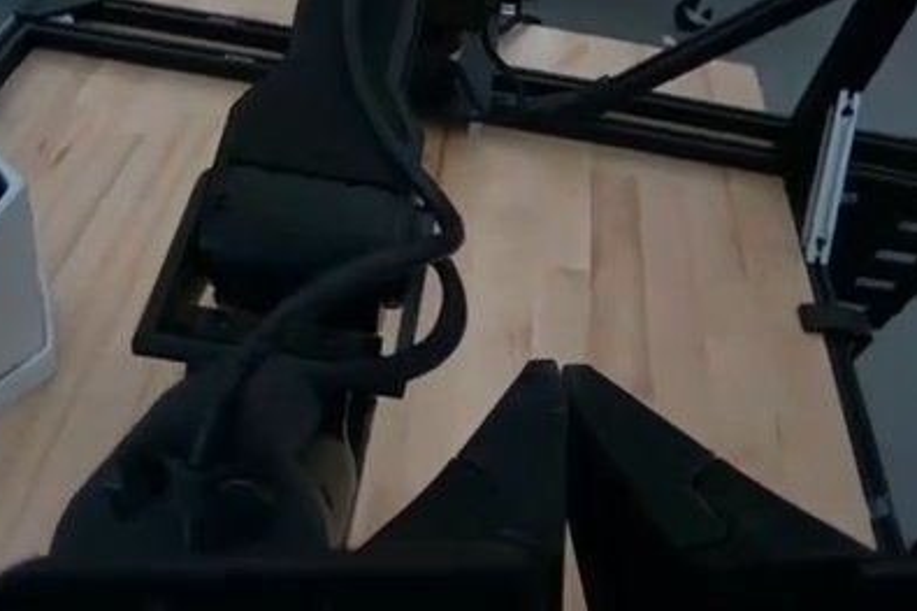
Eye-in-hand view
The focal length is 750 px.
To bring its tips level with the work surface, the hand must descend 0.364 meters.
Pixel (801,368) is 0.000 meters above the work surface.
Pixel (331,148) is 0.296 meters above the work surface.
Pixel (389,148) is 0.299 meters above the work surface.
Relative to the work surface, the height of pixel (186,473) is 0.300 meters.
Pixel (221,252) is 0.278 meters above the work surface.
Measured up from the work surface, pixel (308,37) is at 0.311 meters.
